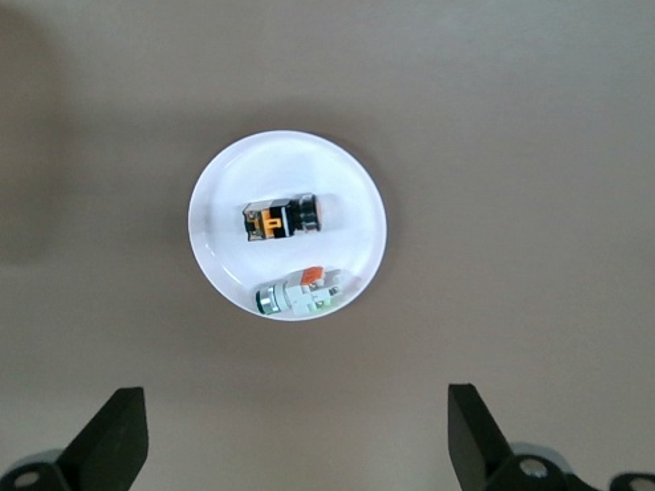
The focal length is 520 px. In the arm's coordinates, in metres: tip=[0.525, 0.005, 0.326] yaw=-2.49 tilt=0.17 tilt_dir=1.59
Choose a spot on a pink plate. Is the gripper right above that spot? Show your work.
Pink plate: at (223, 260)
Going straight down, the gripper lands at: (350, 185)
Offset right in the picture ~ -0.123 m
Offset up in the picture ~ -0.076 m
Picture right, in the arm's axes = (cos(yaw), sin(yaw)) = (cos(-2.49), sin(-2.49)) = (-0.795, -0.606)
Picture up, in the arm's axes = (-sin(yaw), cos(yaw)) = (0.606, -0.795)
Move = offset right * picture right + offset up * picture up = -0.123 * (-0.795, -0.606) + (-0.076) * (0.606, -0.795) = (0.052, 0.135) m
New position = tip + move = (0.525, 0.005) + (0.052, 0.135) = (0.577, 0.140) m
Distance to move = sqrt(0.052**2 + 0.135**2) = 0.145 m
Lined up (within 0.02 m)? 0.145 >= 0.02, so no
